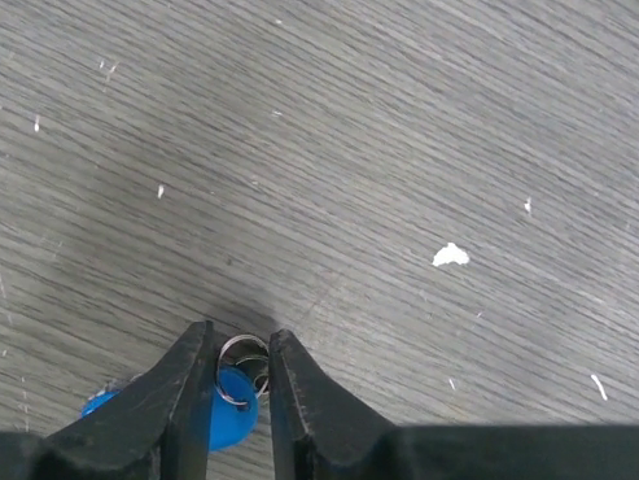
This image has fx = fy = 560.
point (179, 210) depth estimate (cm) = 14.5
the blue tag at (233, 420) depth (cm) = 14.3
point (512, 378) to point (179, 210) straight line (cm) = 11.0
far object point (543, 129) vs point (128, 379) = point (543, 129)
